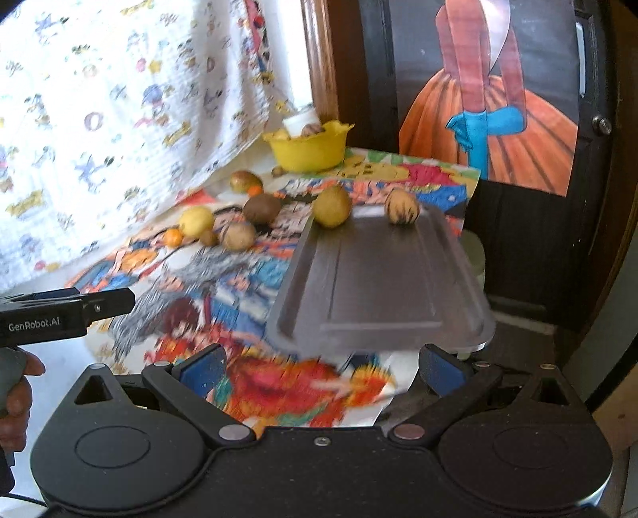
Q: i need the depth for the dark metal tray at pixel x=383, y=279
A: Approximately 325 millimetres.
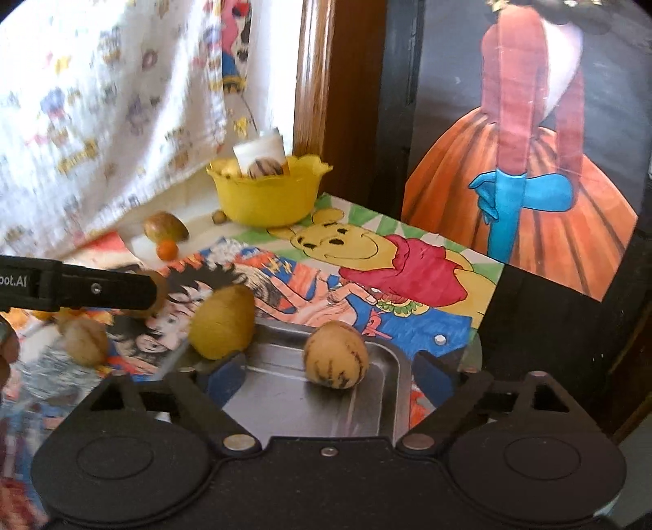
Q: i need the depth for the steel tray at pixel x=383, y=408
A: Approximately 216 millimetres.
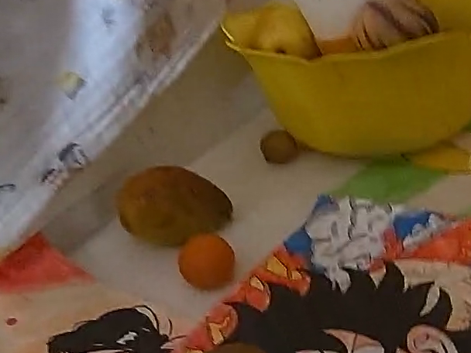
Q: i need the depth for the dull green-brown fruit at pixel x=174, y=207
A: Approximately 360 millimetres.
